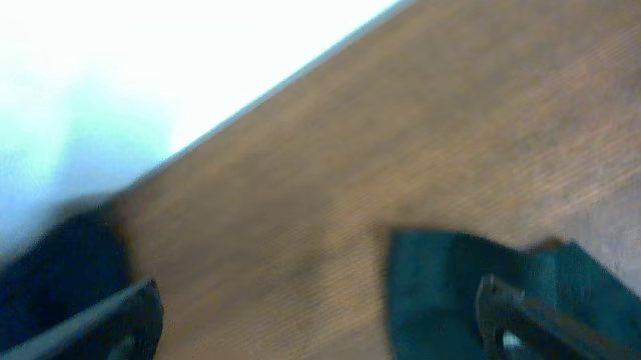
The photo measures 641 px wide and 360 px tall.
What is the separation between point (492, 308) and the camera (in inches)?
3.46

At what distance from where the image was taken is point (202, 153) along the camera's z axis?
9.00 inches

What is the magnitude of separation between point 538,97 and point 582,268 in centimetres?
8.7

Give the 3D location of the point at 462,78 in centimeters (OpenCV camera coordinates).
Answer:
(8.0, -5.8, 18.4)

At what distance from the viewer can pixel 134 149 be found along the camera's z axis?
8.22 inches

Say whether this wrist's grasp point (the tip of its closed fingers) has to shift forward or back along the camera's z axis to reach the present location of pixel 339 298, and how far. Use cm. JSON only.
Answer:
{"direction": "forward", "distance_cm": 7.4}

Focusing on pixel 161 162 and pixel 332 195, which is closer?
pixel 332 195

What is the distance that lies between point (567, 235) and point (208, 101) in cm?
20.6

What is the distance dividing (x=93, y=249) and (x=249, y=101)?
14.1 centimetres

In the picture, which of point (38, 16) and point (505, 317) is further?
point (38, 16)

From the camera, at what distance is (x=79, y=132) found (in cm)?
17.6

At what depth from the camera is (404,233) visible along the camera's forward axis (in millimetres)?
167

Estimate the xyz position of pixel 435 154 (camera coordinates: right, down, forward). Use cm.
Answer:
(6.0, -1.4, 17.1)

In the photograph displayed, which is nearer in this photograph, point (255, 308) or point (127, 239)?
point (255, 308)

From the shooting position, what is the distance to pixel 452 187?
6.49 inches

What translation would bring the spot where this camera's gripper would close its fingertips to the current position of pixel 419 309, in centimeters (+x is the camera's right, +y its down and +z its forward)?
(4.8, 2.9, 6.2)

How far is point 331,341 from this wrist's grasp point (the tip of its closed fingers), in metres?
0.09

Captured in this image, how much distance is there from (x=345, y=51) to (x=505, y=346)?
183 mm

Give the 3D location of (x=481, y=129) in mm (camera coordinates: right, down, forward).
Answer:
(83, -27, 168)

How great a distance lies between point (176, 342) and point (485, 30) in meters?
0.27

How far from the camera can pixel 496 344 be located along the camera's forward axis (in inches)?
3.38

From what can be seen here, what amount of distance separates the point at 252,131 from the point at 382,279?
0.413 feet

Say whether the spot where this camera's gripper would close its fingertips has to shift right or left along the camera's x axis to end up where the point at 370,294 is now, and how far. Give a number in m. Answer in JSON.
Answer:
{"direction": "right", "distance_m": 0.026}

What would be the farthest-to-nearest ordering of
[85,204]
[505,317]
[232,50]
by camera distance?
[85,204], [232,50], [505,317]

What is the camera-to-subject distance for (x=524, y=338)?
0.07 m

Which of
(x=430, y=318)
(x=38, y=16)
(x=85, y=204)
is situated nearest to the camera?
(x=38, y=16)

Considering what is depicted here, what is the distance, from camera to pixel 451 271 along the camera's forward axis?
6.16 inches
